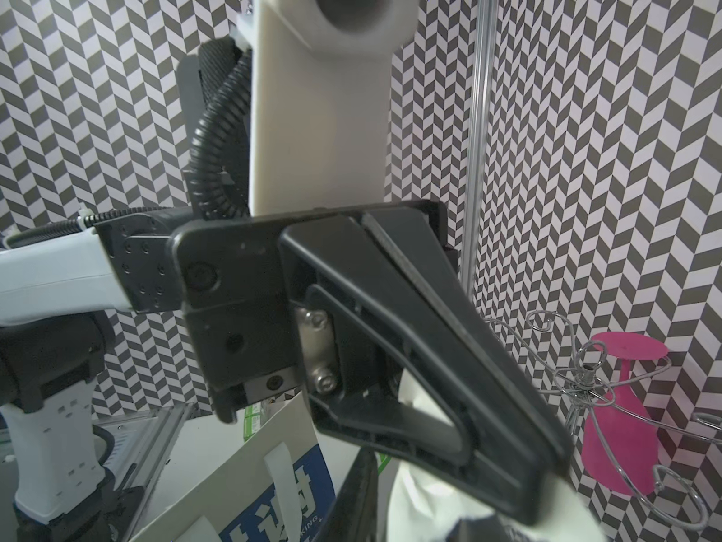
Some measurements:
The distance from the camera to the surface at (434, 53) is 0.655 m.
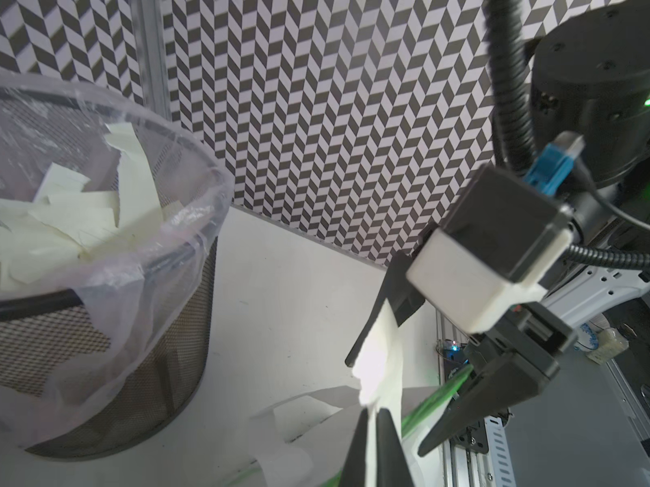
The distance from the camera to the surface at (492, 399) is 0.124 m.
